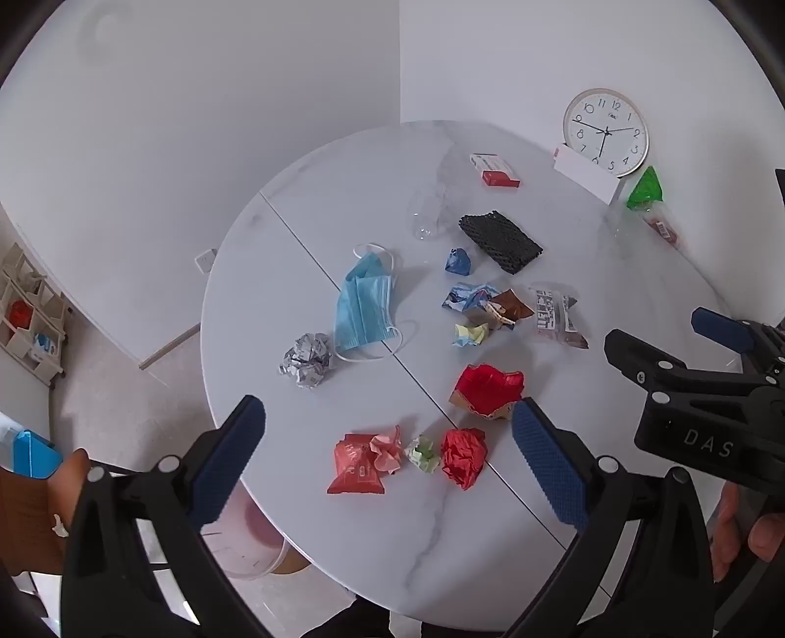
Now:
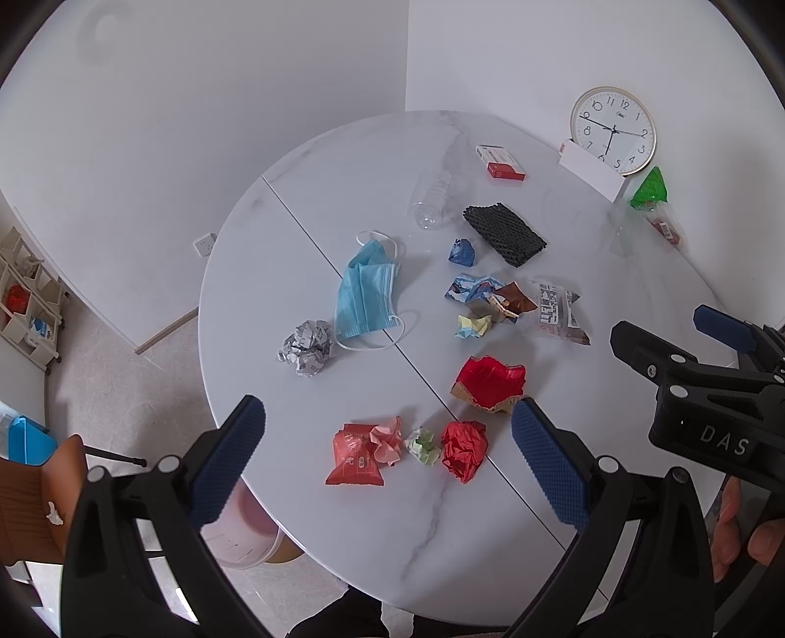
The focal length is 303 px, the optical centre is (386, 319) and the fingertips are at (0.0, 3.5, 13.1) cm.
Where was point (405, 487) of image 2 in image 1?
[406, 495]
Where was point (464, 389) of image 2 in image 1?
[462, 397]
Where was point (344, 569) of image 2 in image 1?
[349, 577]
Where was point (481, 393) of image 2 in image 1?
[479, 401]
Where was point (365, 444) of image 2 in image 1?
[366, 453]
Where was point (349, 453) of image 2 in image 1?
[349, 462]
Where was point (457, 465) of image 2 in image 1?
[457, 472]
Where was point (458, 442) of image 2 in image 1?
[458, 450]
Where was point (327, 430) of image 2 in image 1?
[328, 441]
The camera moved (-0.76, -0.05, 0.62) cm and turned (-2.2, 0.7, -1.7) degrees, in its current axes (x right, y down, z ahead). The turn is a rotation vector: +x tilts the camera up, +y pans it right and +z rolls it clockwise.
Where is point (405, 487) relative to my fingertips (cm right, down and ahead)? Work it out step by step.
Same point in image 1: (406, 495)
Lens distortion: too large to triangulate
Estimated depth ≈ 28.9 cm
Right of the camera ≈ 2.0 cm
Down from the camera ≈ 18.0 cm
From the fingertips = (right, down, depth) − fingertips = (2.0, 18.0, 28.9) − (0.0, 3.5, 13.1) = (2.0, 14.5, 15.8) cm
Would closing now pinch that exact spot? no
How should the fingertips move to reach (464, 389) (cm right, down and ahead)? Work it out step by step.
Same point in image 1: (462, 397)
Lens distortion: small
With the camera's turn undone = (462, 397) rotated by (2.2, -0.7, 1.7) degrees = (455, 387)
Parallax in x = 455 − 464 = -9 px, too small to triangulate
Estimated depth ≈ 30.6 cm
Right of the camera ≈ 8.2 cm
Down from the camera ≈ 7.3 cm
From the fingertips = (right, down, depth) − fingertips = (8.2, 7.3, 30.6) − (0.0, 3.5, 13.1) = (8.2, 3.8, 17.5) cm
Would closing now pinch that exact spot? no
